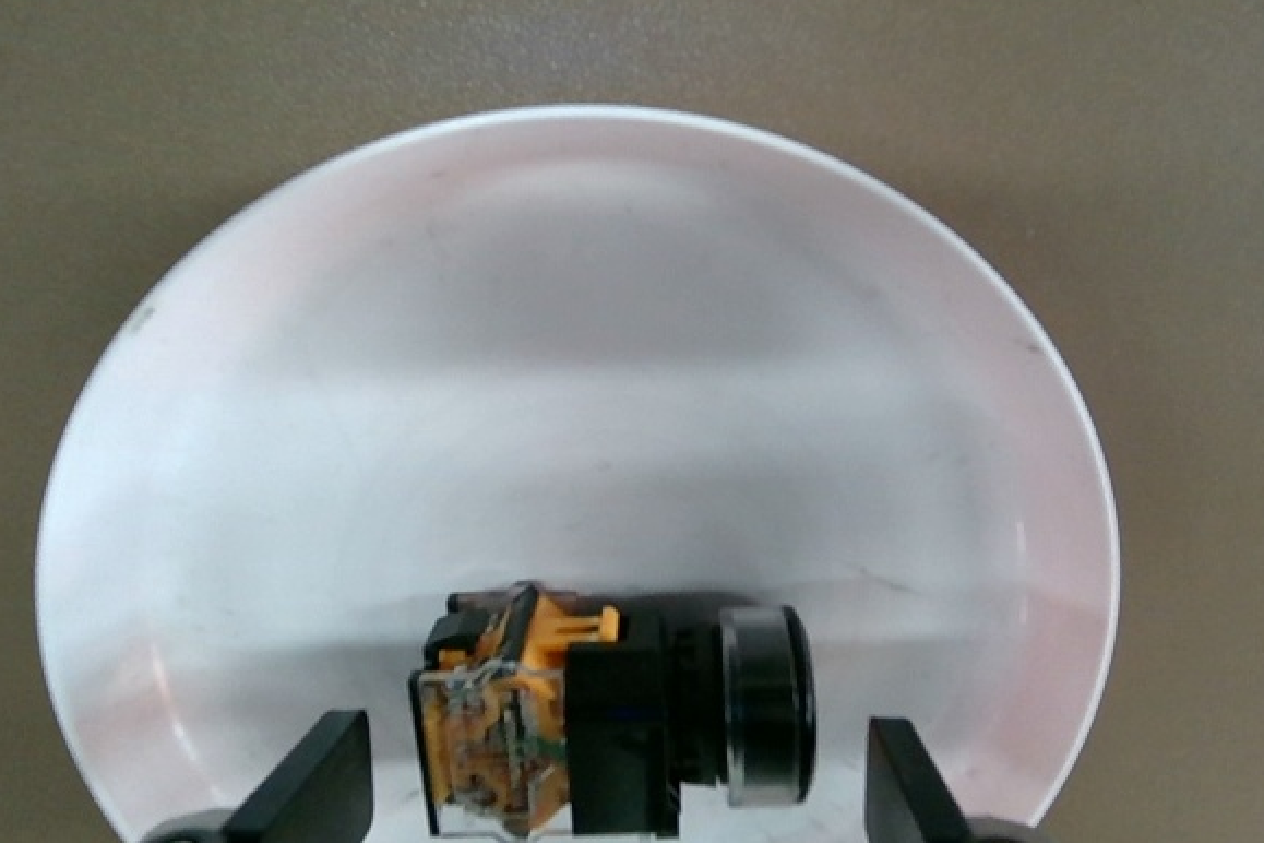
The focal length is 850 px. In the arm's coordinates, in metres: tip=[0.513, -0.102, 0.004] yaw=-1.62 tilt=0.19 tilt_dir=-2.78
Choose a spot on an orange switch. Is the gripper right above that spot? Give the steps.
Orange switch: at (614, 723)
Where the gripper would land: (626, 737)
Gap right in the image ≈ -0.002 m
Gap up in the image ≈ 0.024 m
Image right, in the arm's axes = (cos(yaw), sin(yaw)) = (cos(-1.62), sin(-1.62)) = (-0.049, -0.999)
Image up, in the arm's axes = (-sin(yaw), cos(yaw)) = (0.999, -0.049)
Move = gap right × image right + gap up × image up = -0.002 × (-0.049, -0.999) + 0.024 × (0.999, -0.049) = (0.024, 0.001) m
New position = tip + move = (0.513, -0.102) + (0.024, 0.001) = (0.537, -0.101) m
Distance to move = √(0.024² + 0.001²) = 0.024 m
Lined up (within 0.02 m)? 0.024 ≥ 0.02, so no
